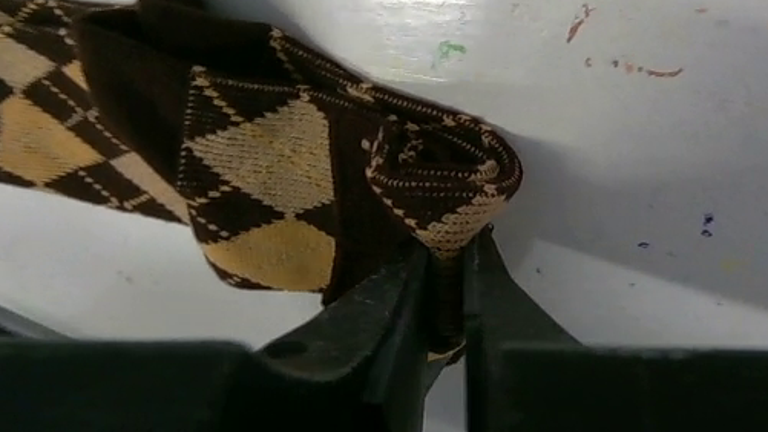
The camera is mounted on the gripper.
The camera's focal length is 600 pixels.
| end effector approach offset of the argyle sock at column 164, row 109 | 2.5 centimeters |
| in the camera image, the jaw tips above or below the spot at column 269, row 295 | above |
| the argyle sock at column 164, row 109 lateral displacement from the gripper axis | 7.2 centimeters to the left |
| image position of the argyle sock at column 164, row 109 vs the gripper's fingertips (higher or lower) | higher |
